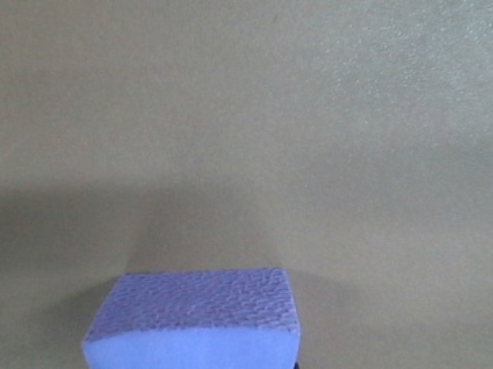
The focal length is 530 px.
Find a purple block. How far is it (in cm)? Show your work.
Position in the image: (217, 327)
Edges: (87, 335), (298, 327)
Size in pixels = sqrt((298 - 87)^2 + (335 - 327)^2) = 211 px
Physical size: about 5.7 cm
Distance = focal length * physical size / size in pixels = 530 * 5.7 / 211 = 14.3 cm
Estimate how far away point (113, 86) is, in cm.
18.9
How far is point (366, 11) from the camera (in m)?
0.18
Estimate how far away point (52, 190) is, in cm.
19.4
